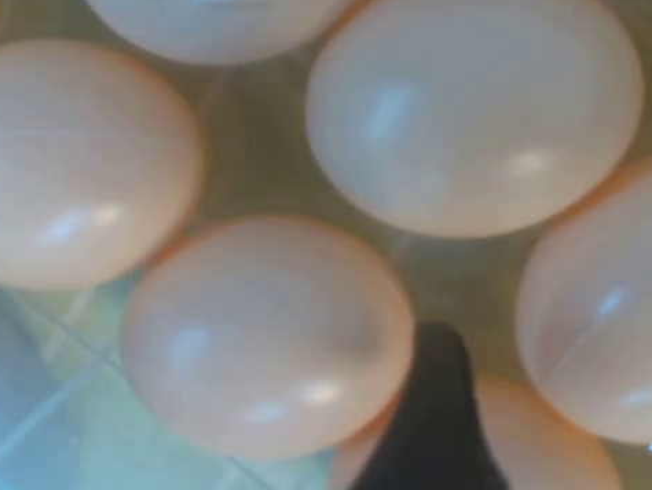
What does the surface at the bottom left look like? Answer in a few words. Bluish-green with pale lines
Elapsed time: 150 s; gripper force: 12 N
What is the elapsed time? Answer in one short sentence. The elapsed time is 150 s.
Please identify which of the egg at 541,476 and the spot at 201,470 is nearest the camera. The egg at 541,476 is closer.
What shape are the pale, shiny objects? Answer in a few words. Rounded ovals
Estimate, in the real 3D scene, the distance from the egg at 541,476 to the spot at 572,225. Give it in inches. The distance is about 2.5 in.
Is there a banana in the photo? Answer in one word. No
